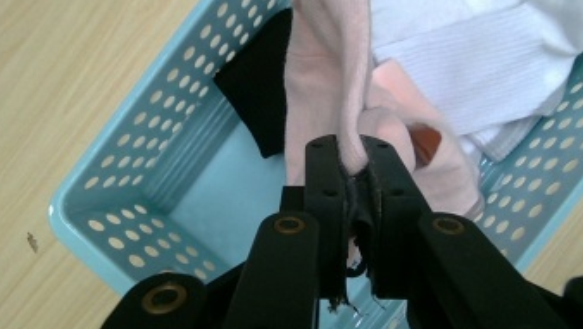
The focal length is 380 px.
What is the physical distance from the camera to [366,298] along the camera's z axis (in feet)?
0.873

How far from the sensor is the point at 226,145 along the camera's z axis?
0.275 metres

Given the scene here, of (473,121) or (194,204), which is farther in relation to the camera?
(194,204)

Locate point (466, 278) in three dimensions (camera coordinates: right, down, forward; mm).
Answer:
(28, 18, 58)

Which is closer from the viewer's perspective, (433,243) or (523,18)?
(433,243)

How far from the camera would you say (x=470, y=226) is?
0.236 ft

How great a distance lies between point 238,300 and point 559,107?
0.852 ft

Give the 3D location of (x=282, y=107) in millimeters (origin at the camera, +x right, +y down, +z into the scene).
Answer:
(-6, -37, 242)

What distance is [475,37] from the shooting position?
218mm

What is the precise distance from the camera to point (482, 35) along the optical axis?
0.710 feet

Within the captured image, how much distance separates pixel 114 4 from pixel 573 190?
1.048 ft

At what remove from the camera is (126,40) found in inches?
11.11

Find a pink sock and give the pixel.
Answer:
(328, 71)

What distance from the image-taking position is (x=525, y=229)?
0.615ft

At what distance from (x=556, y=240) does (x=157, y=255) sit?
26.7 cm

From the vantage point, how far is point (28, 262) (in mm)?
295

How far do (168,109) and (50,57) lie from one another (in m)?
0.130
